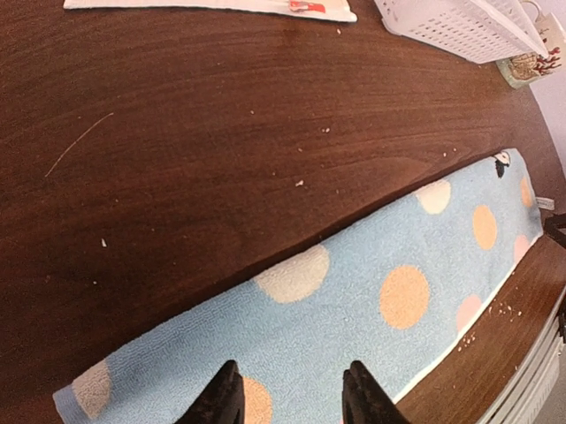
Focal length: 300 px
Suppose the white perforated basket @ column 484, row 31 gets bumped leftward in the photo. Does that move it toward the centre?
yes
Would the centre of the photo get closer to the blue towel @ column 387, row 293 if the blue towel @ column 387, row 293 were nudged slightly rightward?
no
If the blue towel @ column 387, row 293 were pushed to the right in the image, would it end up nearer the photo's centre?
no
